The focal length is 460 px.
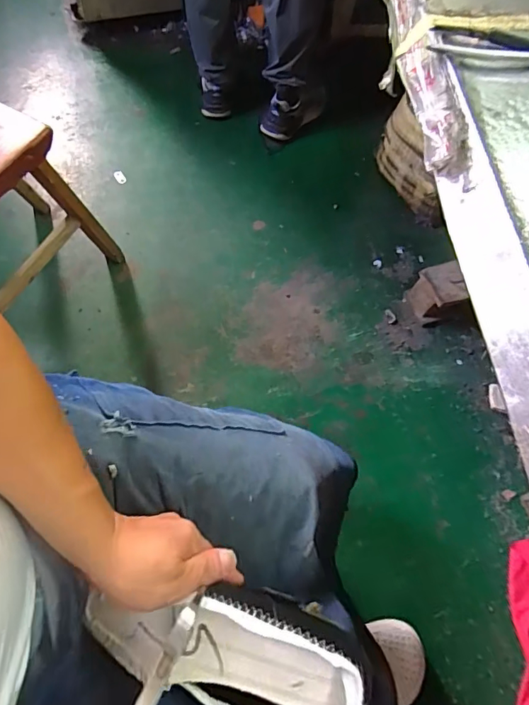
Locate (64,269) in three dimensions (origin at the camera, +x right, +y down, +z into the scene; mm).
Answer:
(-509, -216, 1083)

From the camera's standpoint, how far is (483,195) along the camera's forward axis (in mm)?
423

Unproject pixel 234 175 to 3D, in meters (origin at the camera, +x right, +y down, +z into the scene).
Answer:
(-0.090, -0.527, 1.268)

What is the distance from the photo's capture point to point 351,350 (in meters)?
1.115

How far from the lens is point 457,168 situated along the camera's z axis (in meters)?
0.441

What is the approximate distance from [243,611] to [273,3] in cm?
126.5

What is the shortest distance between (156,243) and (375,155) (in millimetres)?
707

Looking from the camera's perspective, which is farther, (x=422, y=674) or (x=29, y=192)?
(x=29, y=192)

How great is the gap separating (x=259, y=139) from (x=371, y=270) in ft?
1.760

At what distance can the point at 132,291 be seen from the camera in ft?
3.575

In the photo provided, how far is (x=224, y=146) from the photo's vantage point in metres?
1.297

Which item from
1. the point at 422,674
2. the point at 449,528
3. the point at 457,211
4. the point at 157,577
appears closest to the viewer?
the point at 157,577

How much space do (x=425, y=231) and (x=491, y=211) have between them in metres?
0.898

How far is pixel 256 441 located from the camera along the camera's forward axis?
52.6 centimetres

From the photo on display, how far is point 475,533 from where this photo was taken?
1014mm

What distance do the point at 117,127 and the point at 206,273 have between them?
61.4 cm

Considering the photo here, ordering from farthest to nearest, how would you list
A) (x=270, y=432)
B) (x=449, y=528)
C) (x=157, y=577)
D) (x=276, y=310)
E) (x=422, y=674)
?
(x=276, y=310), (x=449, y=528), (x=422, y=674), (x=270, y=432), (x=157, y=577)

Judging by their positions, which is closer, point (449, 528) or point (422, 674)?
point (422, 674)

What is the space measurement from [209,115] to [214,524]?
49.13 inches

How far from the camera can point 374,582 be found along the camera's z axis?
951 millimetres

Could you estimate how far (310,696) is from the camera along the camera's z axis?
0.402m

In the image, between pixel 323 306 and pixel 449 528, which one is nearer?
pixel 449 528

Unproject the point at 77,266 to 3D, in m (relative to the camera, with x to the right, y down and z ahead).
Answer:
(-0.479, -0.224, 1.093)
